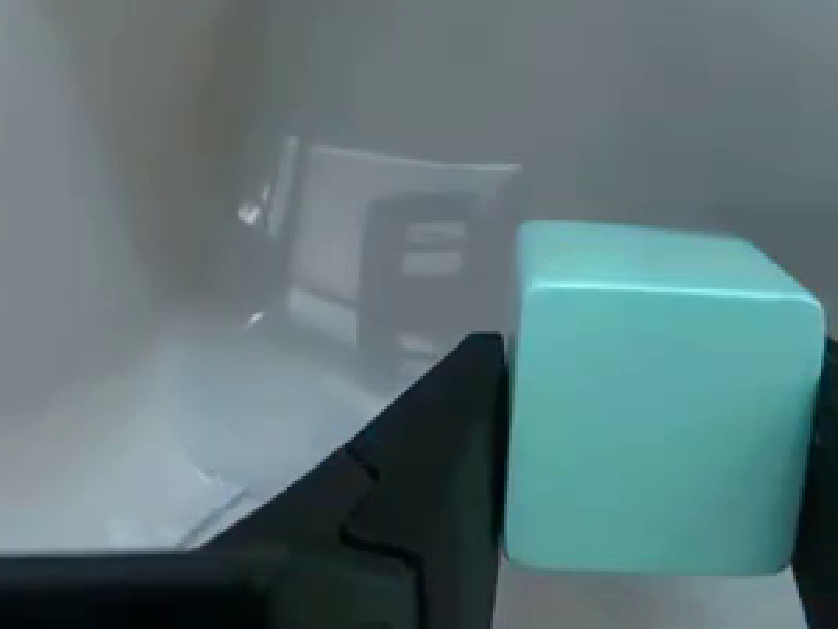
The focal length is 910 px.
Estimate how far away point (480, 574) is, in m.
0.084
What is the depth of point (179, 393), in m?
0.157
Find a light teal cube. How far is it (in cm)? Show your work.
Location: (672, 324)
Endpoints: (514, 393), (811, 408)
Size in pixels = √((811 - 514)² + (408 - 393)²) = 297 px
Real size ≈ 2.9 cm
Distance = focal length × real size / size in pixels = 910 × 2.9 / 297 = 8.9 cm
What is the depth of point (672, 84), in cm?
14.1
